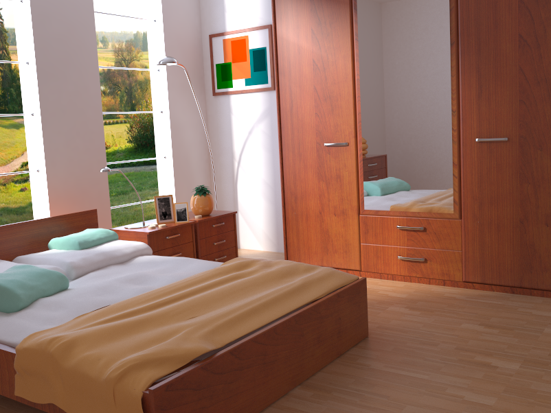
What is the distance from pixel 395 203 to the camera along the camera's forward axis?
392cm

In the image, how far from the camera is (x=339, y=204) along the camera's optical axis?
416 cm

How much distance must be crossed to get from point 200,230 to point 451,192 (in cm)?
170

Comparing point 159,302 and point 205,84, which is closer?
point 159,302

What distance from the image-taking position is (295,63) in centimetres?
420

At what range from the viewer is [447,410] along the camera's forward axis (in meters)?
2.22

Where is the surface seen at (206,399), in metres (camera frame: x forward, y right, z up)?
(2.02, -0.23, -0.64)

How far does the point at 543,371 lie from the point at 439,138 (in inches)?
63.5

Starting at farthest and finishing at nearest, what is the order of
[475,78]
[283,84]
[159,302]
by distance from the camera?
[283,84]
[475,78]
[159,302]

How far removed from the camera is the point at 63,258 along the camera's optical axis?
130 inches

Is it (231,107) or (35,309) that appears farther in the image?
(231,107)

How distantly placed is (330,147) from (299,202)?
47cm

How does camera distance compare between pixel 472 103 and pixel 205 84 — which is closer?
pixel 472 103

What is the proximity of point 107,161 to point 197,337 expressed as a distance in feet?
15.6

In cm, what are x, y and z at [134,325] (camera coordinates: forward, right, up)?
(230, -53, -45)

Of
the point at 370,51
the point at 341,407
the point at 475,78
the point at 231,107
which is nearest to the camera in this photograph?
the point at 341,407

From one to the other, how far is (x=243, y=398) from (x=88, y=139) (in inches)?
106

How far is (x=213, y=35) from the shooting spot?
5127 millimetres

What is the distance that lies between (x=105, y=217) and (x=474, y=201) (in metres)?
2.55

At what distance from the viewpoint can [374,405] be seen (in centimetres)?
229

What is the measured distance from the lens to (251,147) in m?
5.08

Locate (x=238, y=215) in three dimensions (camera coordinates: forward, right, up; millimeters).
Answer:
(5267, -318, -80)

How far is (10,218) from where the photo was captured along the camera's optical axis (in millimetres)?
5956
